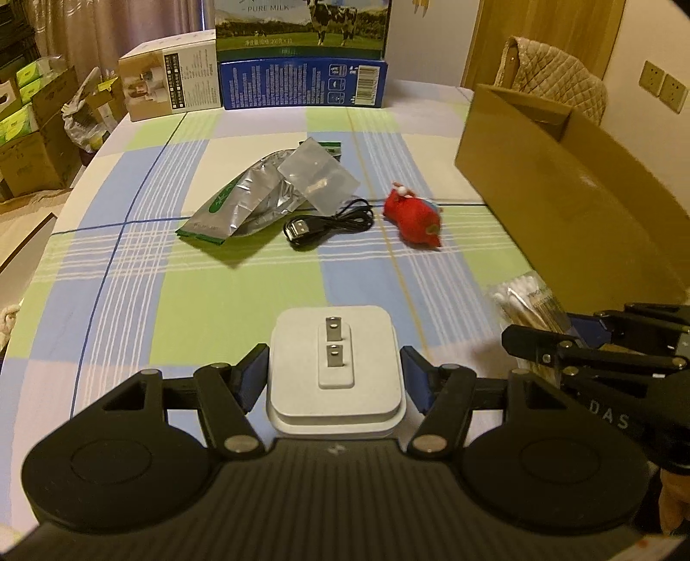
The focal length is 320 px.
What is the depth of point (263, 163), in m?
0.309
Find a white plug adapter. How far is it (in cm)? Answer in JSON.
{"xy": [336, 367], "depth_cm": 12.7}
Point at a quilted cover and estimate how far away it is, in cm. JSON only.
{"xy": [556, 74], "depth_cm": 57.3}
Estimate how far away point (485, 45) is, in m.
0.576
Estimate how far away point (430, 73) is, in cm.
84.6
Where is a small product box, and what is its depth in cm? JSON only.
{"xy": [172, 81], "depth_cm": 42.6}
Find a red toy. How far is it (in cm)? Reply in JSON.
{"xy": [414, 215], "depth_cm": 29.0}
